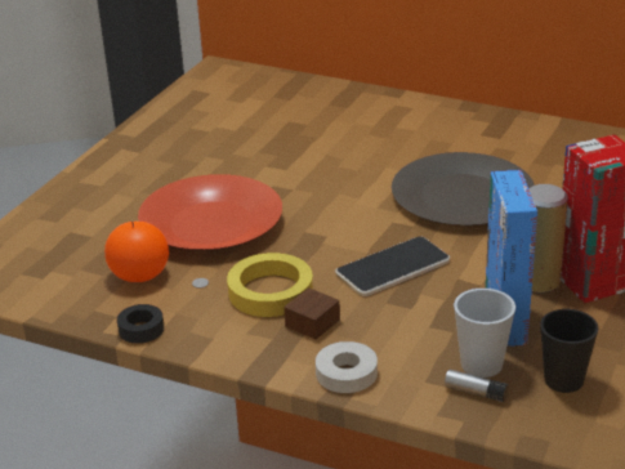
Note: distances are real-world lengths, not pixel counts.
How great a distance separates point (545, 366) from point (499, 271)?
123 millimetres

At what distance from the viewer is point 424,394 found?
4.593 feet

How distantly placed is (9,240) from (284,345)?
45.7 cm

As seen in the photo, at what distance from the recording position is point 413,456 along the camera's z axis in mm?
2495

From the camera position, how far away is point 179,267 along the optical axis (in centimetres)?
164.1

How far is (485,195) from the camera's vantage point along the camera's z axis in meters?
1.762

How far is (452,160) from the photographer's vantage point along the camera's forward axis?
183.4cm

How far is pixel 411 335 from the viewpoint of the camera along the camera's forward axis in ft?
4.906

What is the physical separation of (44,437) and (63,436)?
0.042m

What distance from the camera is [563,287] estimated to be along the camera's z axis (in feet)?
5.142

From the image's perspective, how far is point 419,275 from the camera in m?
1.604

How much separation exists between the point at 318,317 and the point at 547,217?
0.994 ft

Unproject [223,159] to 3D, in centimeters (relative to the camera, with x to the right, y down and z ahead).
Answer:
(-13.4, -11.4, 188.7)

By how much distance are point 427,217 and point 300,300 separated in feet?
0.886

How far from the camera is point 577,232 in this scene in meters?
1.511

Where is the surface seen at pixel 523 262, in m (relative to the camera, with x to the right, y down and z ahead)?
(0.242, 0.032, 1.405)

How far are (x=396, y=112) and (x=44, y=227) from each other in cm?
59.8

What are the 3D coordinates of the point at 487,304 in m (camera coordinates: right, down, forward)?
(0.204, 0.082, 1.430)
